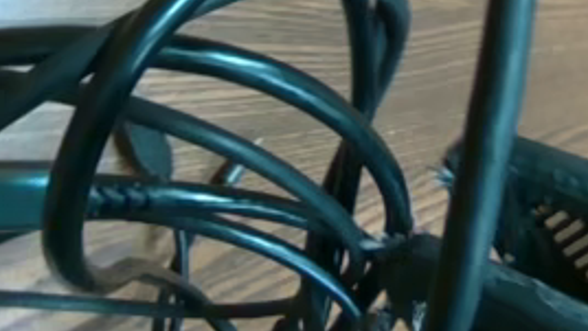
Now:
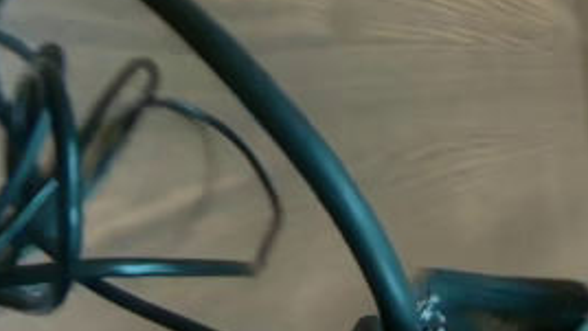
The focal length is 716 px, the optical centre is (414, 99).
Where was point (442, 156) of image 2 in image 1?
out of view
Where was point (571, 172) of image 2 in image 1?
out of view
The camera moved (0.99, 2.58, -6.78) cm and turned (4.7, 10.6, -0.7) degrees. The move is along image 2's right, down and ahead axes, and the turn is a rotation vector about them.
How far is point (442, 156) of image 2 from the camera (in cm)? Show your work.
Match in image 1: out of view, so can't triangulate
Depth ~ 63.6 cm
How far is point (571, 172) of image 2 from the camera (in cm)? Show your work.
Match in image 1: out of view, so can't triangulate
Depth ~ 89.8 cm
